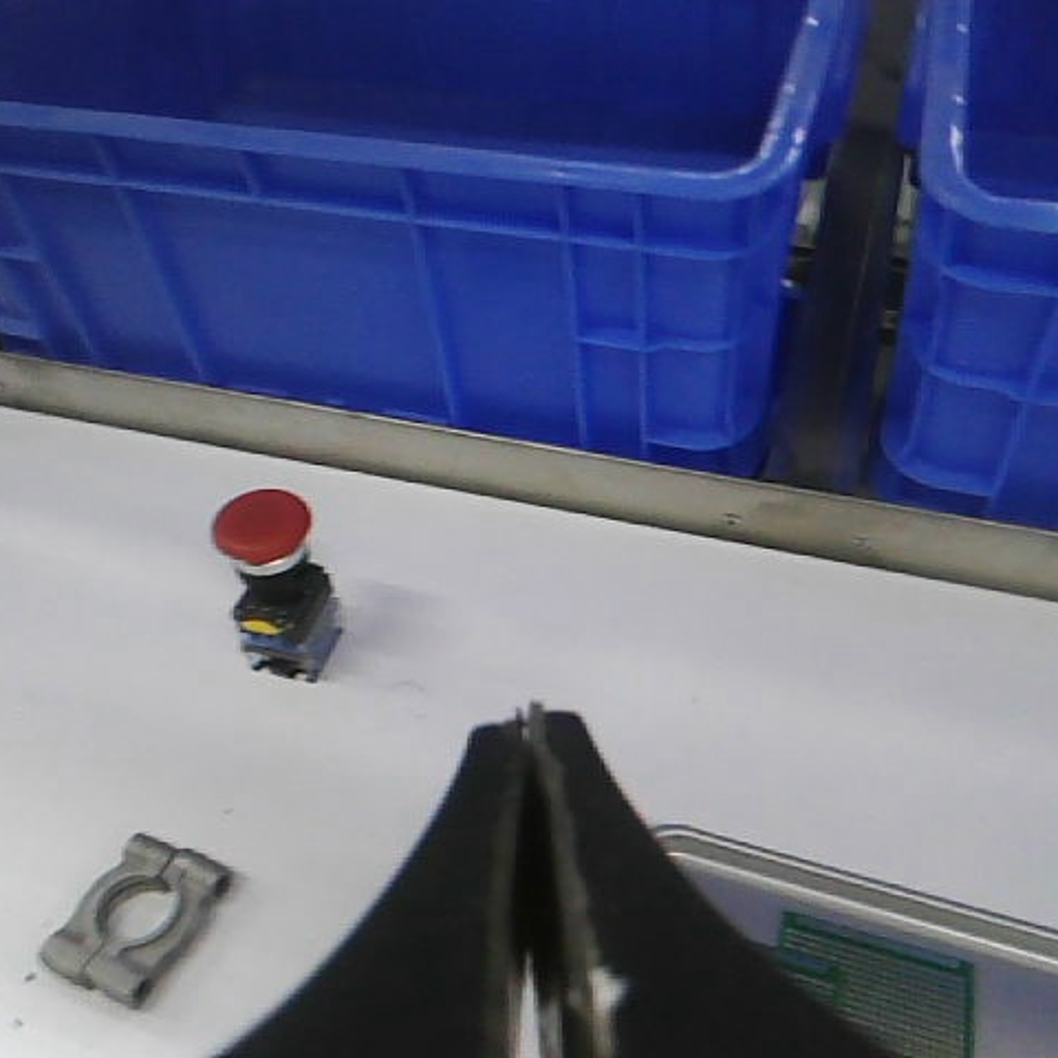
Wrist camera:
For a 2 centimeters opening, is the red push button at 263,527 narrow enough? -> no
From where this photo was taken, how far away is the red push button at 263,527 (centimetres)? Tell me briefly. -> 41.3 centimeters or so.
